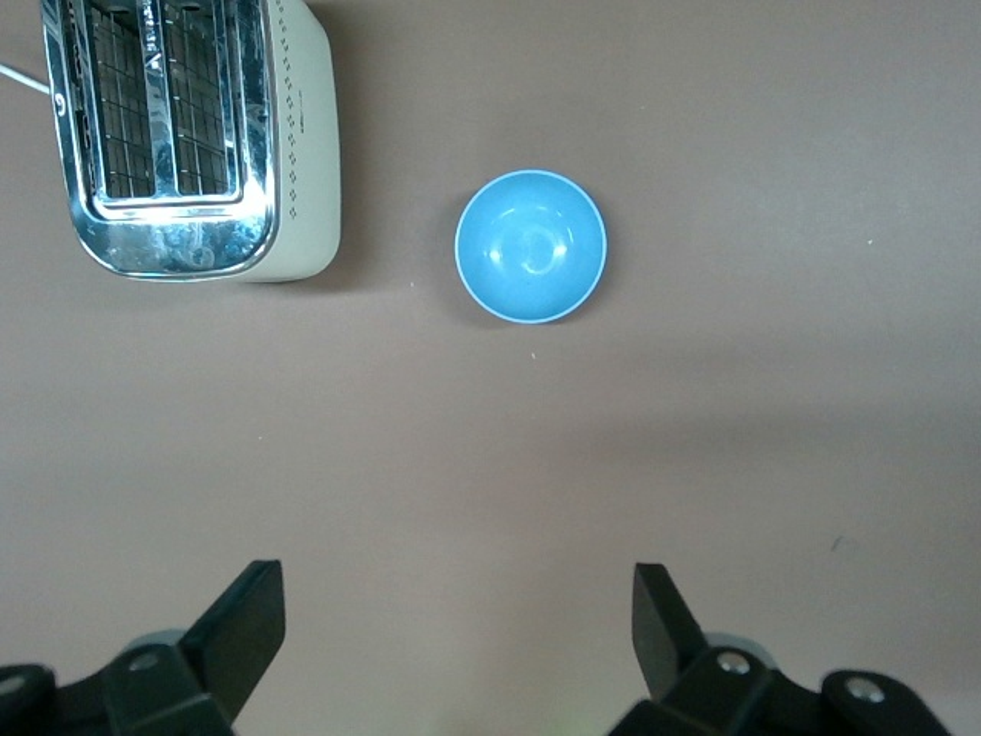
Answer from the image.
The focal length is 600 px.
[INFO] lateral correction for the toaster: Left.
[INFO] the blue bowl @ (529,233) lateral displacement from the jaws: Right 1.7 inches.
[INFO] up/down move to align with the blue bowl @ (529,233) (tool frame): Up 6.3 inches.
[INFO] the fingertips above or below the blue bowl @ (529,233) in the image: Below.
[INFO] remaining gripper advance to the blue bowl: 16.3 inches.
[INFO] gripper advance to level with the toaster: 11.8 inches.
